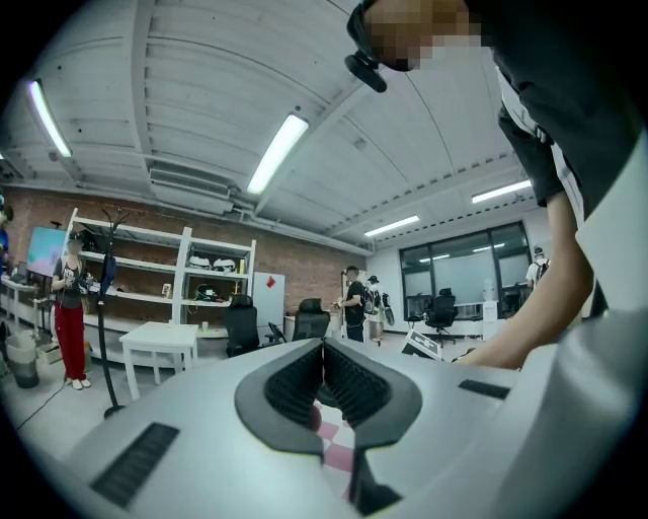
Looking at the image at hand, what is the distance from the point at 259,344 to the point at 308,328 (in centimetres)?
83.9

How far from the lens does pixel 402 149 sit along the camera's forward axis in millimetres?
1565

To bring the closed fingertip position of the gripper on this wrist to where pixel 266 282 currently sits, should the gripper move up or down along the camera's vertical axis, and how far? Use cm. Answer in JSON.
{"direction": "down", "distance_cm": 28.9}

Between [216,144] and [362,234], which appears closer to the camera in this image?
[216,144]

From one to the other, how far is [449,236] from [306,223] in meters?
3.965

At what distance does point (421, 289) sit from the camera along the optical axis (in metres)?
3.958

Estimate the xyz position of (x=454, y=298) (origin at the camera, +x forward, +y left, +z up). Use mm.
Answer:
(2746, -2937, -836)

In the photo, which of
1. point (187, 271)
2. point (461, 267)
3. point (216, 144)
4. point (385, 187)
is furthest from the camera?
point (461, 267)

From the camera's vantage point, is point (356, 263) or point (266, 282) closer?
point (266, 282)

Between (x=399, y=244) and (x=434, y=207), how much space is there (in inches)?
73.46

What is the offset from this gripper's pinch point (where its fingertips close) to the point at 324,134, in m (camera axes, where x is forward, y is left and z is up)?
(1.347, -0.012, 1.514)

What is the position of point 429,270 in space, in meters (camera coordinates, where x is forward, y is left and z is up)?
(3.861, -3.076, -0.257)

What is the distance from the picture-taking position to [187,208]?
83.74 inches

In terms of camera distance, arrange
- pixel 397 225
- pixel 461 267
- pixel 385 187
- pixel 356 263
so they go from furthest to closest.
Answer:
1. pixel 356 263
2. pixel 461 267
3. pixel 397 225
4. pixel 385 187

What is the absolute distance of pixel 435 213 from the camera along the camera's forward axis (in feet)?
9.748

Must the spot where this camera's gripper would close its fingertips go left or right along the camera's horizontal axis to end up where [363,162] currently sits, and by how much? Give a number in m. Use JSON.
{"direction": "right", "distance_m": 0.561}

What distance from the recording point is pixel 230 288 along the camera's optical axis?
2475 mm

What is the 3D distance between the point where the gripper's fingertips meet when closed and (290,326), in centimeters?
308.5

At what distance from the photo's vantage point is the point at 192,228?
2.229 meters

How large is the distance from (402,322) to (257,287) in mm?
4086

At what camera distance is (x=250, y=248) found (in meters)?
2.253

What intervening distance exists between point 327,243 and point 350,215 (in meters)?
0.990

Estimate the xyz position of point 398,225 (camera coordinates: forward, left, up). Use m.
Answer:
(2.872, -1.536, 0.726)

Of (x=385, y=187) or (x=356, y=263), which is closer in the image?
(x=385, y=187)

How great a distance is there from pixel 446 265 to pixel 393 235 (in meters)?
1.767

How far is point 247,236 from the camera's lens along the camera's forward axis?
288.3cm

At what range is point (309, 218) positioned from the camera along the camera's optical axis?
346.2 cm
